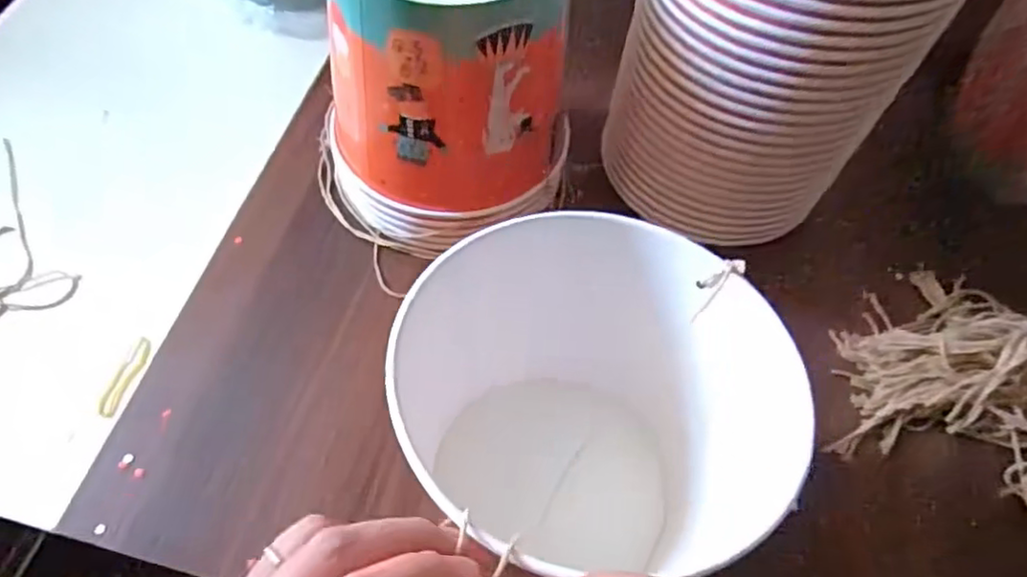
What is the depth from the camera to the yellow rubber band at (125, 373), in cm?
39.4
